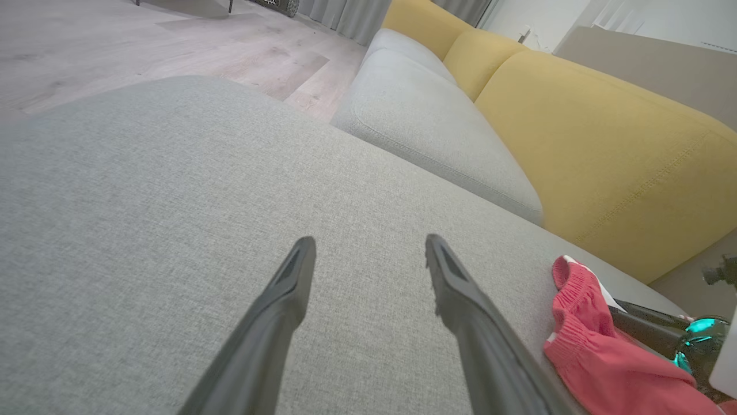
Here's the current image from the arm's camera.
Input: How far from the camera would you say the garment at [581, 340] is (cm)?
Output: 21.8 cm
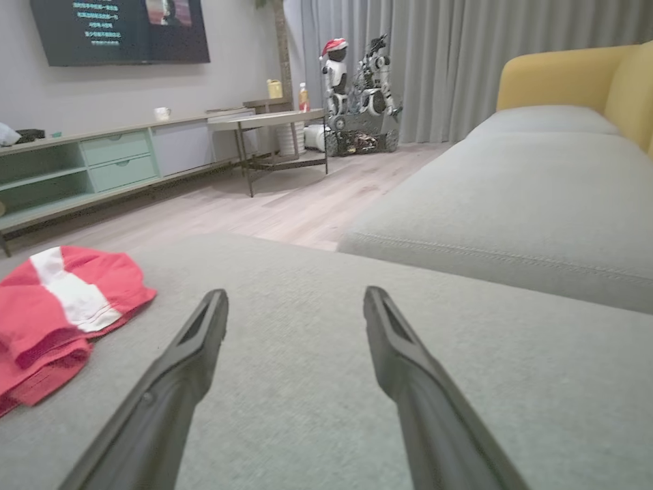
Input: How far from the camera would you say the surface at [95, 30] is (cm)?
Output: 193.1 cm
